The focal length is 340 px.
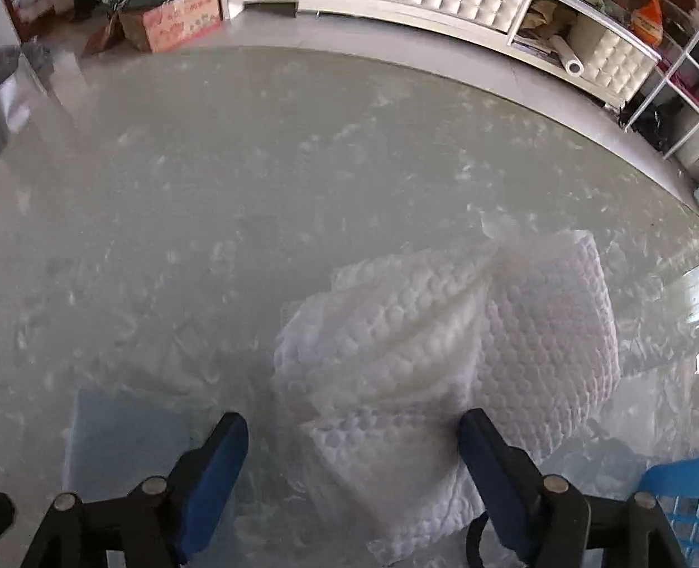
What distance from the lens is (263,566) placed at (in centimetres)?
8.6

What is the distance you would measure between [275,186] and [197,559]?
15.7cm

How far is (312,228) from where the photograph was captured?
0.141 m

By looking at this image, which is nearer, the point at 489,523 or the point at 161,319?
the point at 489,523

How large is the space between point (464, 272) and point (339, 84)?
148 millimetres

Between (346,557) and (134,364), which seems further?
(134,364)

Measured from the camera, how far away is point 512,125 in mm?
188

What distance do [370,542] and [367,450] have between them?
36 millimetres

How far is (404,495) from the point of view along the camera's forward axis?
0.093 meters

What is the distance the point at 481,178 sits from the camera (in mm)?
163

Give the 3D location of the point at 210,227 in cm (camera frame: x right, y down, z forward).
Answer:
(-6.0, -2.5, 13.8)

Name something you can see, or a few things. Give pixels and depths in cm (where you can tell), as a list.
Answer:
- crumpled white quilted cloth [440,348]: 10.1 cm
- black ring [485,566]

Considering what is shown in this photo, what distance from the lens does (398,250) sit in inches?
5.51

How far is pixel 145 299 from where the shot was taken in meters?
0.123

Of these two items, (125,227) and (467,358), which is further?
(125,227)

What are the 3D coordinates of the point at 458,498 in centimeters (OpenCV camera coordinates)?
(3.7, 7.2, 9.5)

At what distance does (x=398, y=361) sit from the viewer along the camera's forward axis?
0.098 m

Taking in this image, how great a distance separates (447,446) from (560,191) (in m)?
0.158
